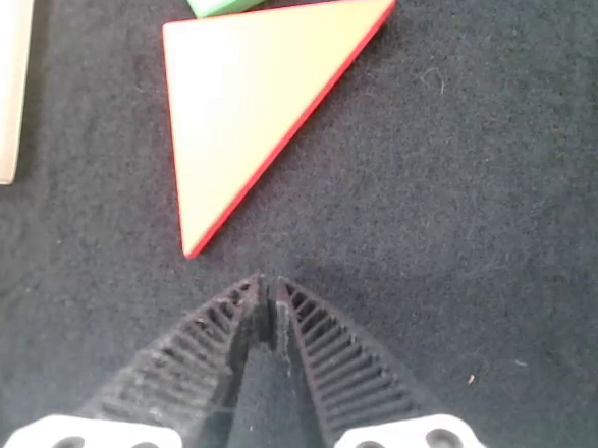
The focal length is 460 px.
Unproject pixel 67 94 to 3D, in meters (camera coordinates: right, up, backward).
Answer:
(-0.071, 0.040, -0.142)

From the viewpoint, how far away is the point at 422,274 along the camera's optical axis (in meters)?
0.138

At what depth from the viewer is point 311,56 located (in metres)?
0.132

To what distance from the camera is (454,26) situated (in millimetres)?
139

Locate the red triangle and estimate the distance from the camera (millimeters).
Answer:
[245,105], 132 millimeters

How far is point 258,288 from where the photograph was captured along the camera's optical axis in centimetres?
12.0

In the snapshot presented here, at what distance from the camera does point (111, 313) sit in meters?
0.139

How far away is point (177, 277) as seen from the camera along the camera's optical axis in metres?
0.139

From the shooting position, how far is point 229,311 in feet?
0.370

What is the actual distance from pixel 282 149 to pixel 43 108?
0.244ft

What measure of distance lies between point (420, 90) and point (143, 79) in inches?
3.31

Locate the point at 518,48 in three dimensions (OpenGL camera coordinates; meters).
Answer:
(0.065, 0.053, -0.139)

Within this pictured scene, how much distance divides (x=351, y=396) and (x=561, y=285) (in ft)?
0.277

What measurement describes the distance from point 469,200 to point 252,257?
67 mm

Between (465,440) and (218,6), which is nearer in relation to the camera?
(465,440)

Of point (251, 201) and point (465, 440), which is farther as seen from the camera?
point (251, 201)

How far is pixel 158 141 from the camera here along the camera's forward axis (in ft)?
0.461
